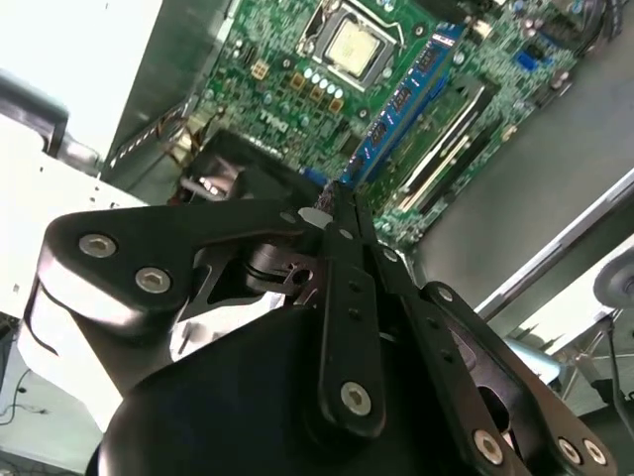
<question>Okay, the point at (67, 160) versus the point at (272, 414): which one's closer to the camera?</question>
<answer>the point at (272, 414)</answer>
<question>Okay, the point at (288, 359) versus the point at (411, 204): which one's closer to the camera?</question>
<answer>the point at (288, 359)</answer>
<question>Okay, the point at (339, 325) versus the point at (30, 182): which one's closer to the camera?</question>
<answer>the point at (339, 325)</answer>
